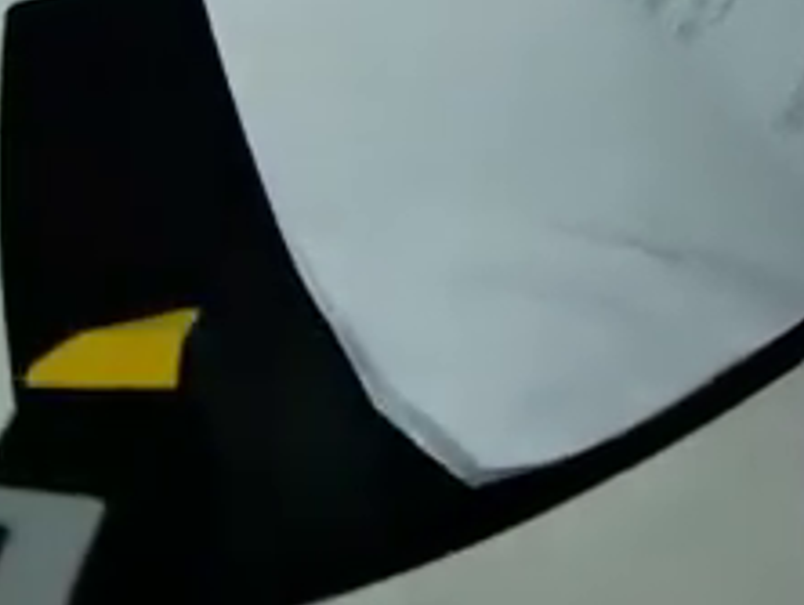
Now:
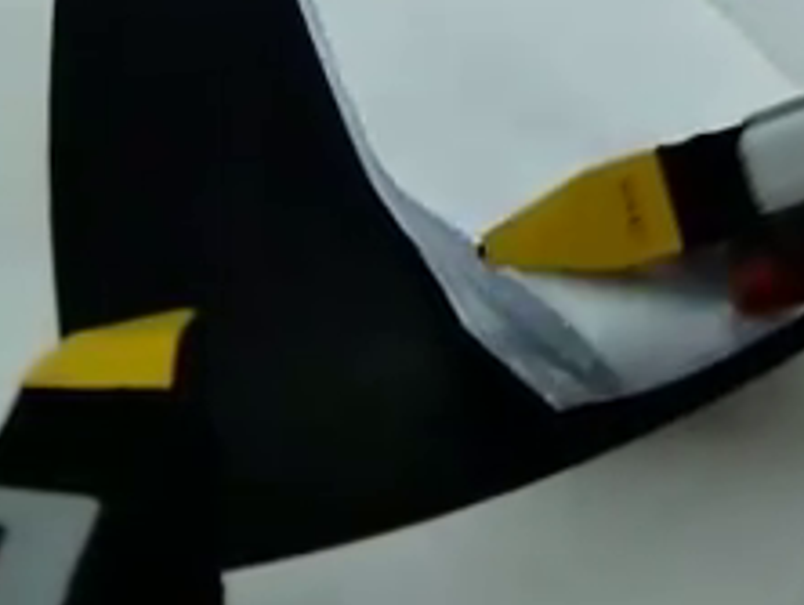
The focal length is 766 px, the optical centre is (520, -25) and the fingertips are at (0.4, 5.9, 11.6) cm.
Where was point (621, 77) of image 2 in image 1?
[537, 102]
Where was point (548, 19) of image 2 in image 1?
[473, 58]
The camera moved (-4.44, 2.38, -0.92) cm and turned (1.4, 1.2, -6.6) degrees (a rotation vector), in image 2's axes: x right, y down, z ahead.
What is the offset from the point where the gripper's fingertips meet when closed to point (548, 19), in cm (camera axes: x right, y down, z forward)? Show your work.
In image 1: (473, 58)
Lens distortion: small
Corrected for the turn = (473, 58) rotated by (-1.4, -1.2, 6.6) degrees = (446, 70)
Parallax in x = 446 - 548 = -102 px
Pixels from centre = 446 - 520 = -74 px
Depth = (focal length * move right - pixels from centre * move ahead) / parallax = (766 * (-4.44) - (-74) * (-0.92)) / (-102) = (-3401.04 - 68.08) / (-102) = -3469.12 / (-102) = 34.0 cm
Right of the camera = (x - centre x) * depth / focal length = (548 - 520) * 34.0 / 766 = 1.2 cm
Down from the camera = (y - centre y) * depth / focal length = (19 - (-25)) * 34.0 / 766 = 2.0 cm
Offset = (right, down, depth) - fingertips = (1.2, 2.0, 34.0) - (0.4, 5.9, 11.6) = (0.8, -3.9, 22.4) cm
If I closed now, would that point be between the fingertips? no
